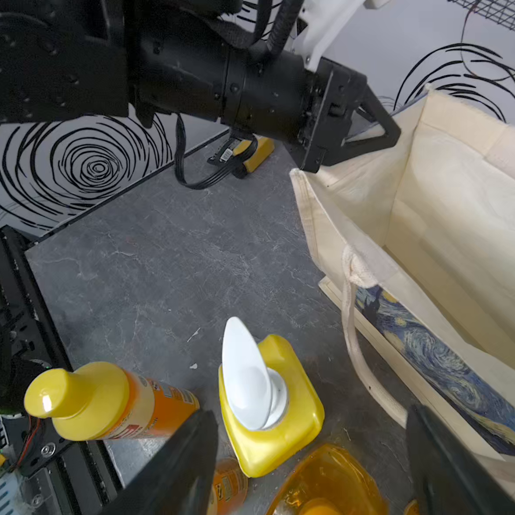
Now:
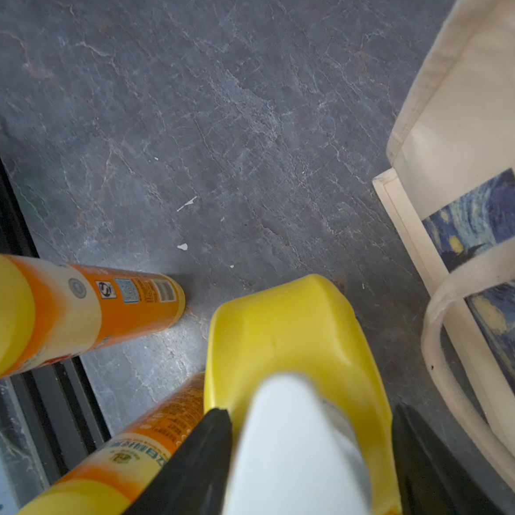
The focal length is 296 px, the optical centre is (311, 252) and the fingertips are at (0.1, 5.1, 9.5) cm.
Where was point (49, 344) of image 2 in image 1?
[130, 416]
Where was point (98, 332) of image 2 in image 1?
[152, 413]
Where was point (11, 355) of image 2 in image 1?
[115, 418]
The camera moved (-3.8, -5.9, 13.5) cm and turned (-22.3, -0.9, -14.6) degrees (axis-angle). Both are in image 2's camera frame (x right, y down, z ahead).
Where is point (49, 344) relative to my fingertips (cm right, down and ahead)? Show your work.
Same point in image 1: (130, 416)
Lens distortion: small, but non-square pixels can throw off triangulation
Depth ≈ 13.9 cm
Right of the camera ≈ -12.3 cm
Down from the camera ≈ 4.0 cm
Offset = (right, down, depth) - fingertips = (-12.3, 4.0, 13.9) - (0.1, 5.1, 9.5) = (-12.4, -1.1, 4.4) cm
Between the fingers? no
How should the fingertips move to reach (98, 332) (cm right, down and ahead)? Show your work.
Same point in image 1: (152, 413)
Lens distortion: small, but non-square pixels can throw off triangulation
Depth ≈ 17.3 cm
Right of the camera ≈ -12.5 cm
Down from the camera ≈ 4.3 cm
Offset = (right, down, depth) - fingertips = (-12.5, 4.3, 17.3) - (0.1, 5.1, 9.5) = (-12.6, -0.8, 7.8) cm
Between the fingers? no
